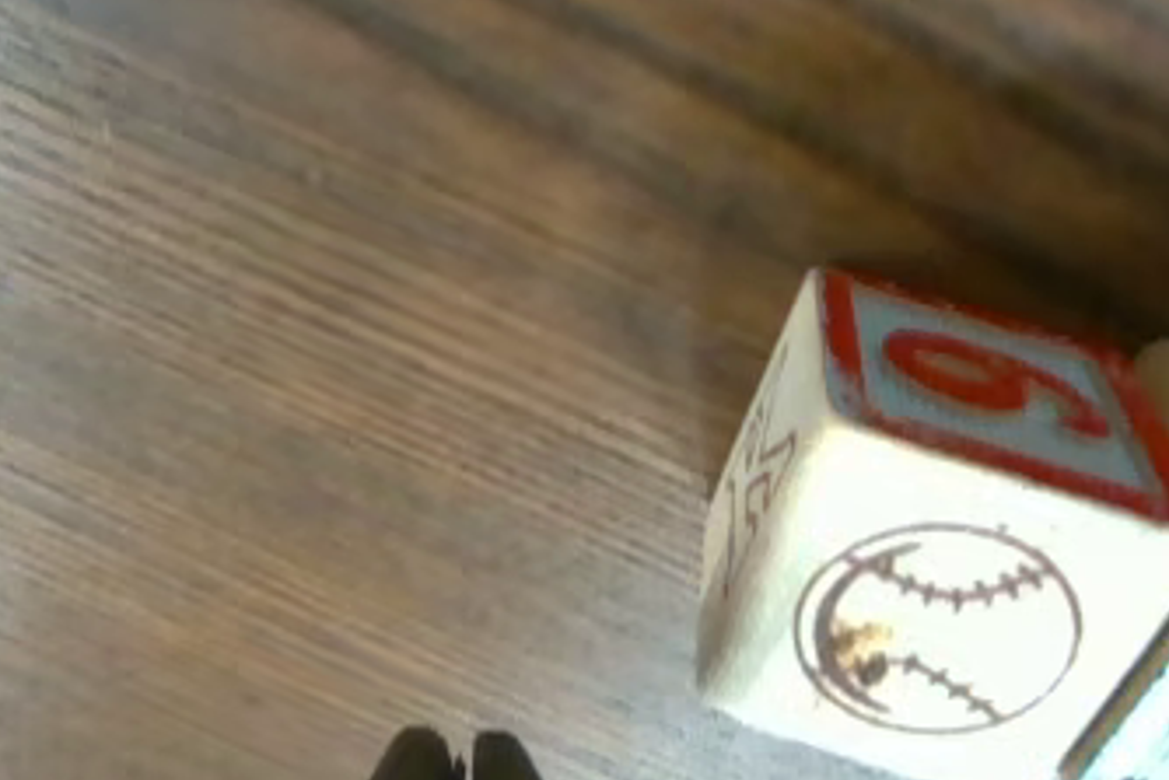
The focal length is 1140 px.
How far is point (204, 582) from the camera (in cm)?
14.4
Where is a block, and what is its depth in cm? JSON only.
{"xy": [957, 529], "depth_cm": 8.2}
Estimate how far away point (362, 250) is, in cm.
11.7
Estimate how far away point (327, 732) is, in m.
0.15
